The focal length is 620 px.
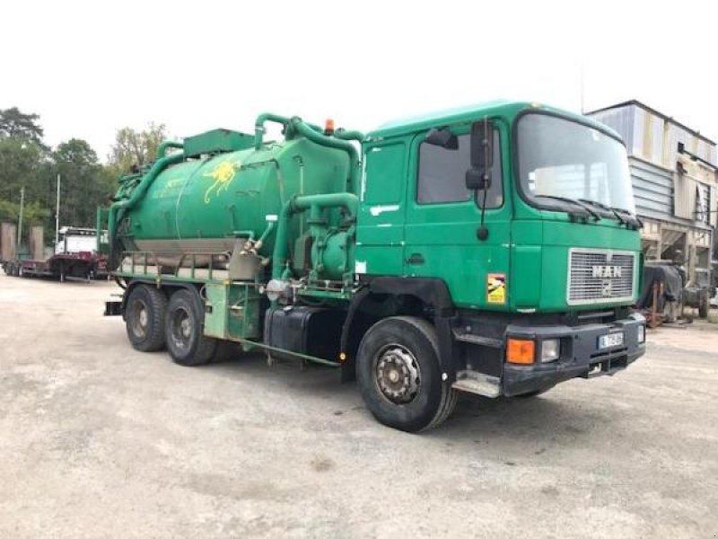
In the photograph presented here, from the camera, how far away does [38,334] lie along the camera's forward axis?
11055 mm

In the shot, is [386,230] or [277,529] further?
[386,230]

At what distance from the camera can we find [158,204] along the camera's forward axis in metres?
9.60

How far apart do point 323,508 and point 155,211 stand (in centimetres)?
692

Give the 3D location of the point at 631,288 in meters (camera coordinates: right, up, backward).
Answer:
(2.53, -0.18, -5.72)

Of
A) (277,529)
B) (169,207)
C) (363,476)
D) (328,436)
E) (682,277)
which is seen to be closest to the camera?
(277,529)

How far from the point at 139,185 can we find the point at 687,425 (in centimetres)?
850

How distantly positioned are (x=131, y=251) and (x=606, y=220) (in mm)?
8089

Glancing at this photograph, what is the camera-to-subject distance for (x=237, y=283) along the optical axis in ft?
25.3

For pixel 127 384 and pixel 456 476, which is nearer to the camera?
pixel 456 476

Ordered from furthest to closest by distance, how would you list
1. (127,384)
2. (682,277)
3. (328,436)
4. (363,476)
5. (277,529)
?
(682,277)
(127,384)
(328,436)
(363,476)
(277,529)

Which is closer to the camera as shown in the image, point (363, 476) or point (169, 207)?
point (363, 476)

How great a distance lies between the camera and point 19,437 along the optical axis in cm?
516

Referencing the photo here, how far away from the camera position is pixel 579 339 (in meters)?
4.86

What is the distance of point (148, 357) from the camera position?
9008 millimetres

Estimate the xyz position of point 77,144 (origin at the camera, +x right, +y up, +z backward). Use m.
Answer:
(-21.94, 9.76, -47.97)

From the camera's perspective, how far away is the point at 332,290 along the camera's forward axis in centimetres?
659

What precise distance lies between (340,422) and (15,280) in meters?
27.0

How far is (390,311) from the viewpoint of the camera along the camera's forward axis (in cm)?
593

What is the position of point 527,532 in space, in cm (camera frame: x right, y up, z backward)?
(98, -153, -359)

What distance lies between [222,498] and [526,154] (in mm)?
3344

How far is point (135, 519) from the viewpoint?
12.1 ft

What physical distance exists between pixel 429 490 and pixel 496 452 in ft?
3.52
